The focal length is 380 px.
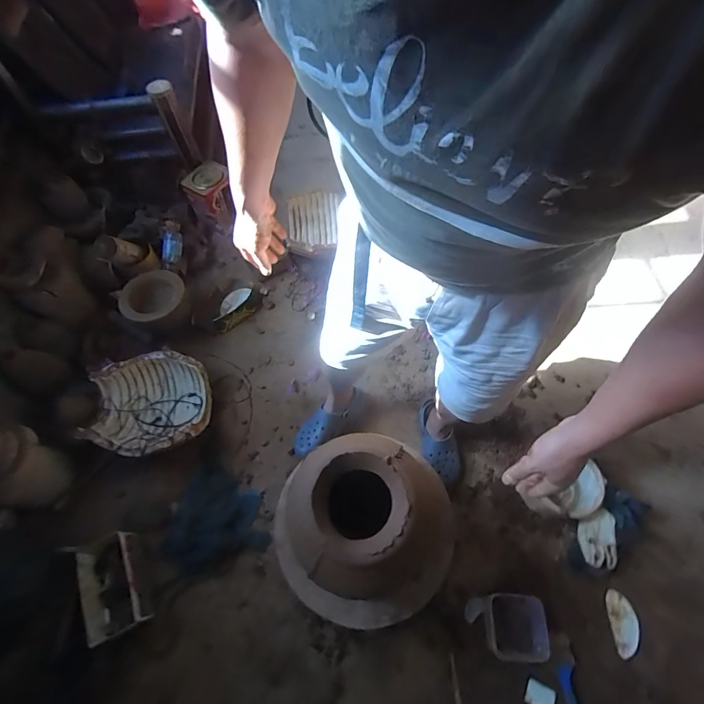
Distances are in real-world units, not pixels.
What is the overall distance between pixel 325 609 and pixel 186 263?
128.9cm

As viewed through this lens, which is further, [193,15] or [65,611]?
[193,15]

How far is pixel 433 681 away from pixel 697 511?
85.7 cm

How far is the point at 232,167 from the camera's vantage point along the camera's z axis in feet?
1.804

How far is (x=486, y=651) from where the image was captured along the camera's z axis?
0.959m

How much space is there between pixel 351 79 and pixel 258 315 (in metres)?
1.317

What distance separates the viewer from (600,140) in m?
0.168

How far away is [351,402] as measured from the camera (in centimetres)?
118.1

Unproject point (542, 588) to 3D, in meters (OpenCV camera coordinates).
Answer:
(0.504, 0.623, 1.012)

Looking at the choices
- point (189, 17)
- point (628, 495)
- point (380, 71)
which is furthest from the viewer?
point (189, 17)

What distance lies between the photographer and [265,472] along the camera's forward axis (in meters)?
1.184

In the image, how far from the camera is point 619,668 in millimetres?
911

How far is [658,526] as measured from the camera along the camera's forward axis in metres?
1.099

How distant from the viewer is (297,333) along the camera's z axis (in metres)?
1.417

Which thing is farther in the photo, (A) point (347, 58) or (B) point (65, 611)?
(B) point (65, 611)

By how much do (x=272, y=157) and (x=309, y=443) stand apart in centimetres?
79.2

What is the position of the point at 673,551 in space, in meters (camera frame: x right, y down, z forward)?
(0.882, 0.547, 1.051)

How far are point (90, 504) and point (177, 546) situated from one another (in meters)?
0.307

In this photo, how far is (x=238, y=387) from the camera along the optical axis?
52.56 inches

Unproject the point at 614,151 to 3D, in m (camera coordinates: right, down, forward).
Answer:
(0.117, -0.089, 0.171)

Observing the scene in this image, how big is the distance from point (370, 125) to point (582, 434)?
41.2 centimetres

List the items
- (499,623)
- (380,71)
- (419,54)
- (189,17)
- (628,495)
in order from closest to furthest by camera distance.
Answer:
(419,54) < (380,71) < (499,623) < (628,495) < (189,17)
